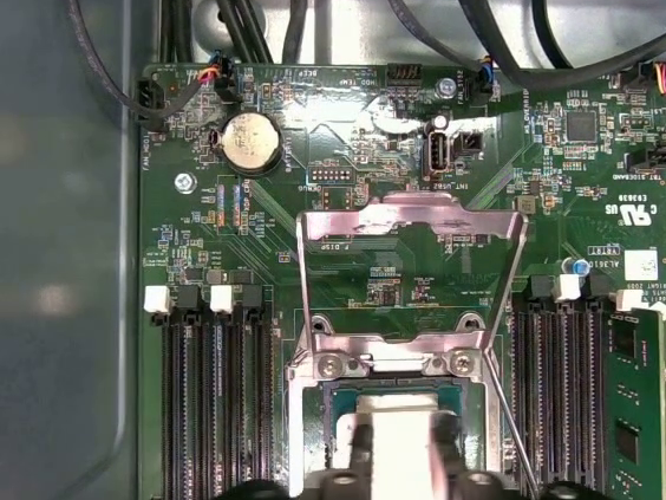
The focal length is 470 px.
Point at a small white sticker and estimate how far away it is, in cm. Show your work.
Position in the image: (641, 263)
Edges: (625, 265), (657, 265)
Size in the image = 657 - 625 = 32 px
Actual size: about 1.3 cm
Depth = focal length * actual size / size in the image = 470 * 1.3 / 32 = 19.1 cm
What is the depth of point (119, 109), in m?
0.159
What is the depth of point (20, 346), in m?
0.111
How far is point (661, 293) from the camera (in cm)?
17.8
